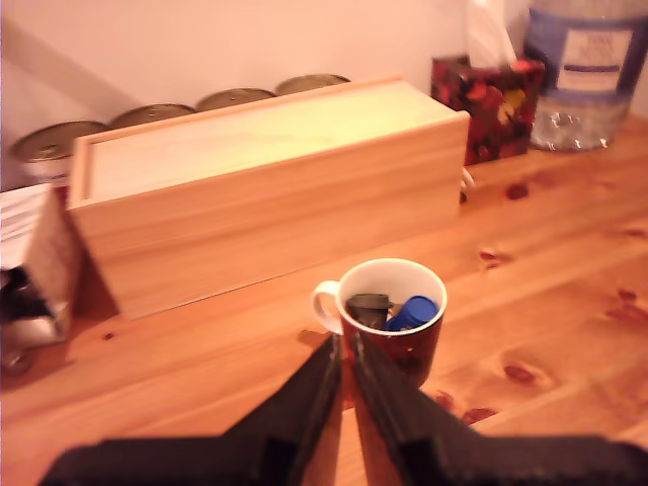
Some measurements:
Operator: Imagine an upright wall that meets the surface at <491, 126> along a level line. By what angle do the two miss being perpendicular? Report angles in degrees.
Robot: around 90 degrees
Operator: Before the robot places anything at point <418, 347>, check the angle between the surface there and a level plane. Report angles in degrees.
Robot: around 89 degrees
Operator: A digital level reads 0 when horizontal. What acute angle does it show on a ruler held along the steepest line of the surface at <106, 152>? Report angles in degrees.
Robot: around 2 degrees
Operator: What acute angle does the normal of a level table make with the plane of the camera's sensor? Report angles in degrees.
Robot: around 37 degrees
